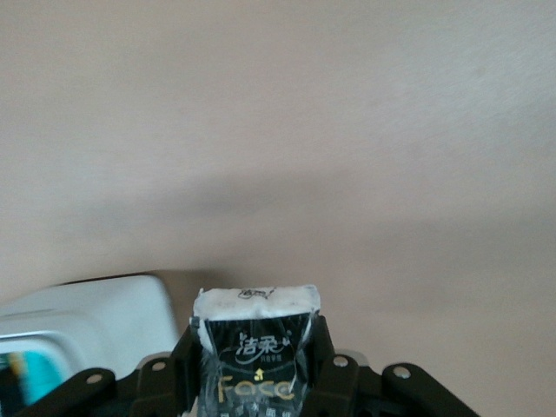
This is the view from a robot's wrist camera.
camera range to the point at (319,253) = 0.279 meters
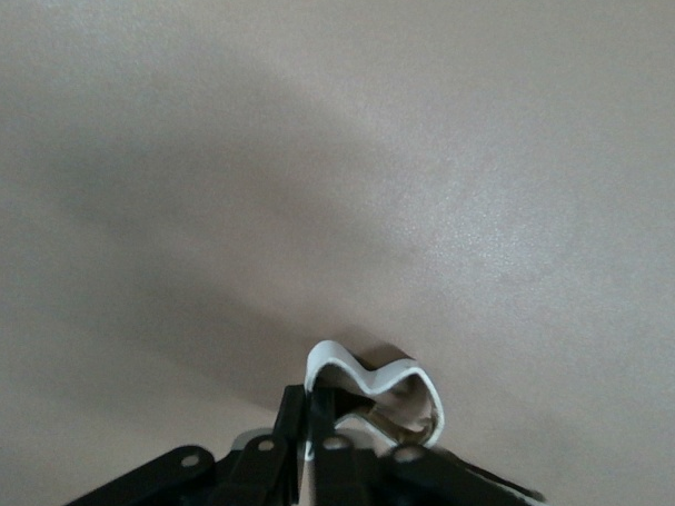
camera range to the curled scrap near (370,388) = 0.158 meters
